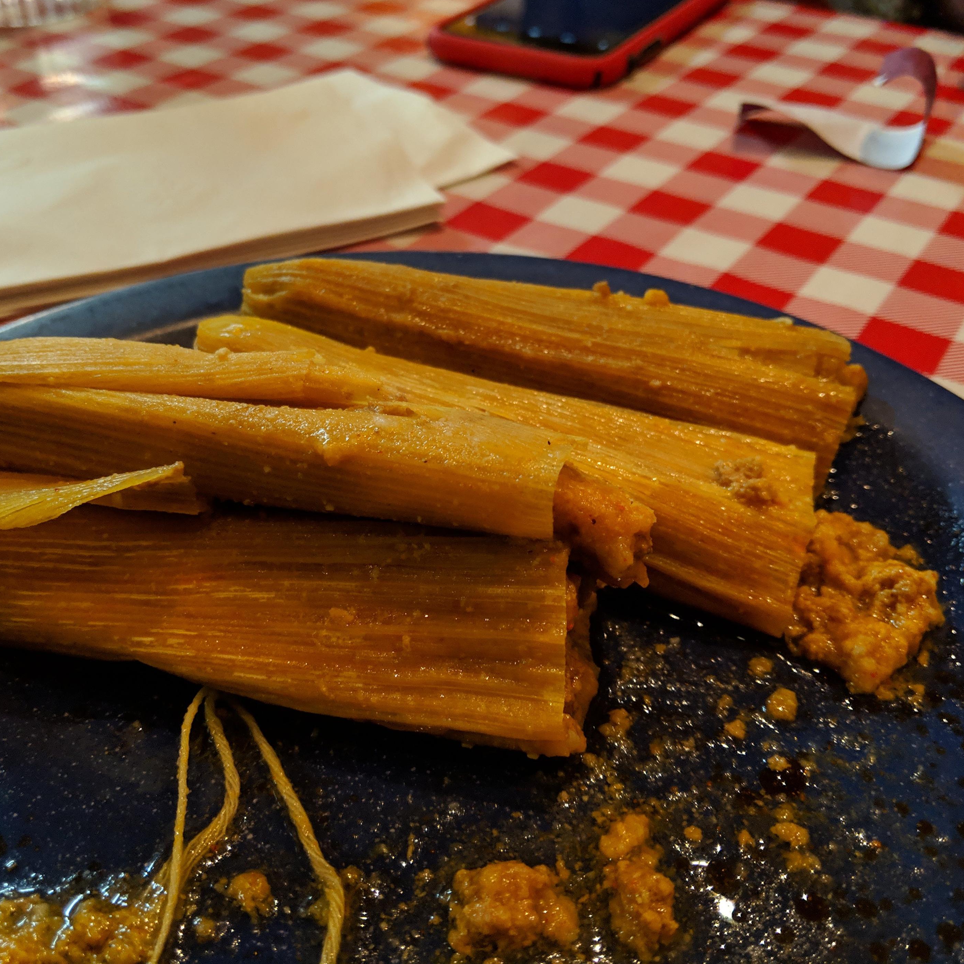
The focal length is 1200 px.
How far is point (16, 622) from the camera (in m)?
0.22
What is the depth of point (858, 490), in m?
0.26
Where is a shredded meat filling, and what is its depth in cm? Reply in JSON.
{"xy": [862, 603], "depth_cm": 22.9}
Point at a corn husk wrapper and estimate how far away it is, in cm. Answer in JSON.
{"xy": [248, 599], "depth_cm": 21.6}
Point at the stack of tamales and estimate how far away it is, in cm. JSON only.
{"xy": [371, 489], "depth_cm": 20.9}
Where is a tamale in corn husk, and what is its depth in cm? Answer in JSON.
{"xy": [267, 439], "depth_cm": 21.0}
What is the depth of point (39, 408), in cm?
22.2
